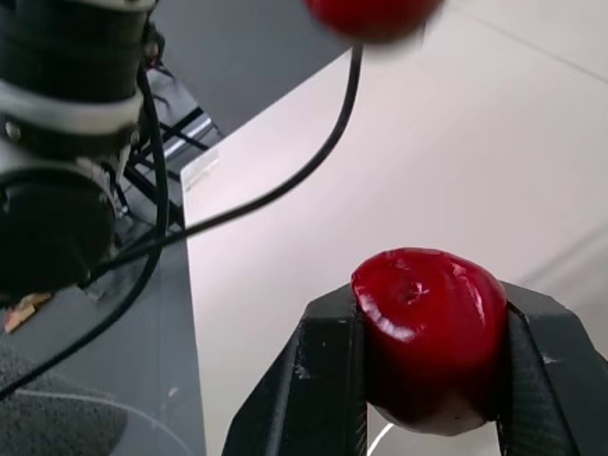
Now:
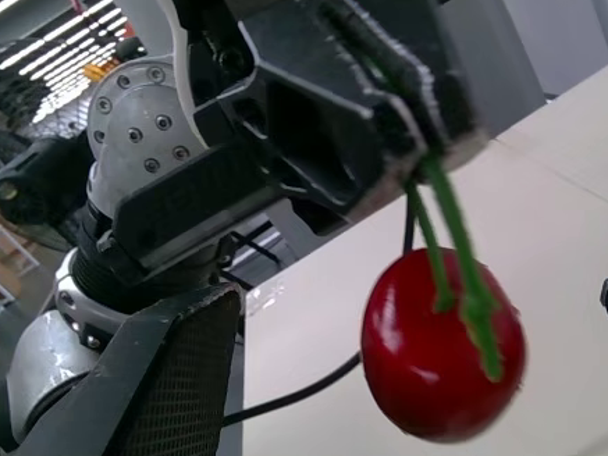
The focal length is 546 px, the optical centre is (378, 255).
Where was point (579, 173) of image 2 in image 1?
[517, 13]
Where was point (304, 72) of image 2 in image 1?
moved
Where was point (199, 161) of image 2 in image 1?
moved
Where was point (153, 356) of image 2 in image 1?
on the gripper
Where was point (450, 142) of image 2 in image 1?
moved
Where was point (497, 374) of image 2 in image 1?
moved
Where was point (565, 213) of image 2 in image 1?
[503, 53]
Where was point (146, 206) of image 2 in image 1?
moved
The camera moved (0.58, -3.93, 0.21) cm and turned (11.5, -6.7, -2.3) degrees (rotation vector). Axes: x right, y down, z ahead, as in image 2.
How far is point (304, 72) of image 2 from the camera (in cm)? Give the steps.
Same point in image 1: it moved, so can't triangulate
Depth by eye: about 7.3 cm
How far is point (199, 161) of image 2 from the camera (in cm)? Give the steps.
Same point in image 1: it moved, so can't triangulate
Depth by eye: about 12.4 cm
